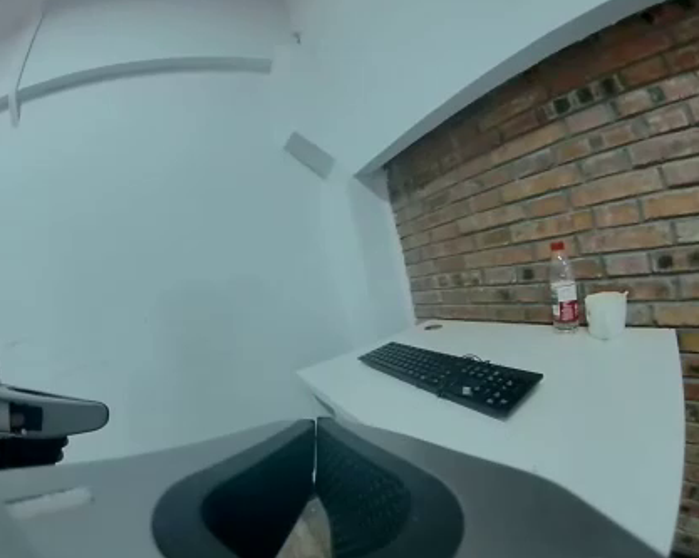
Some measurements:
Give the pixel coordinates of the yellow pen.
I can't find the yellow pen in this picture.

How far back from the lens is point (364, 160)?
approximately 957 mm

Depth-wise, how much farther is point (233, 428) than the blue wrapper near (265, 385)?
I don't see the blue wrapper anywhere in the frame.

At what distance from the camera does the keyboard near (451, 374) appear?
approximately 463 mm

